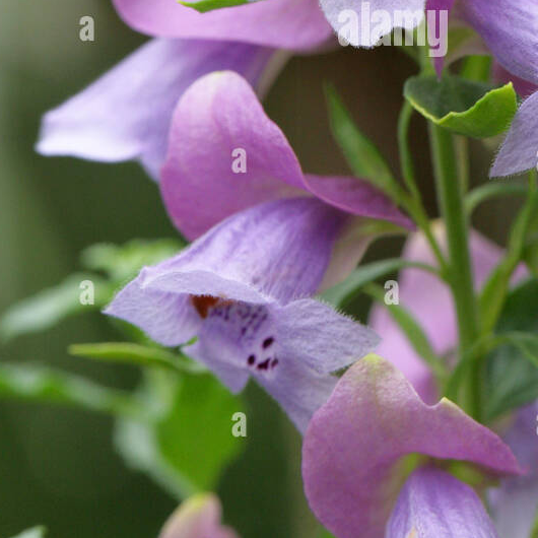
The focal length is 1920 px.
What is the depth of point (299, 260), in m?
0.150
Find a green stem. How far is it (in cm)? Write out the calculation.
Location: (457, 261)
Edges: (441, 128), (477, 419)
Size in the image = √((477 - 441)² + (419 - 128)²) = 293 px
True size ≈ 2.5 cm
Depth = focal length · true size / size in the image = 1920 · 2.5 / 293 = 16.4 cm
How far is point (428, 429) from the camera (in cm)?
14.4
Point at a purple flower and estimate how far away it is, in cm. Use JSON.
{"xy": [173, 59], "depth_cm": 16.2}
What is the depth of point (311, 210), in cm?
15.3
